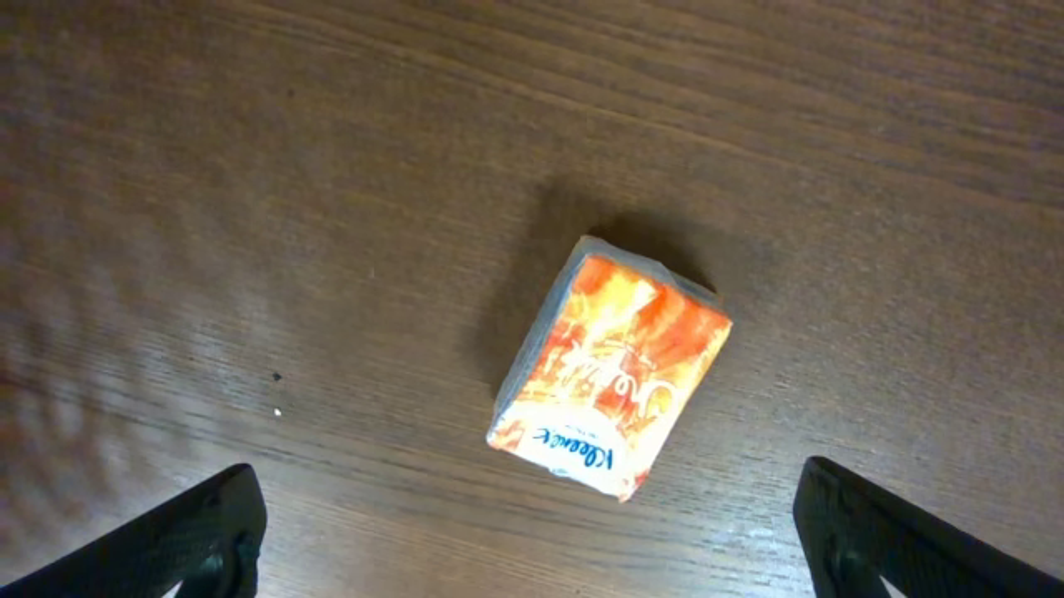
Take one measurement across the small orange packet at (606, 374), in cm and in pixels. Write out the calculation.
Physical span ≈ 7.9 cm
Edges: (556, 473), (663, 265)
Span in pixels = sqrt((663 - 556)^2 + (473 - 265)^2) = 234 px
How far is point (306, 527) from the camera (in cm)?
23.5
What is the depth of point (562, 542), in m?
0.22
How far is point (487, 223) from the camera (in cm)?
18.5
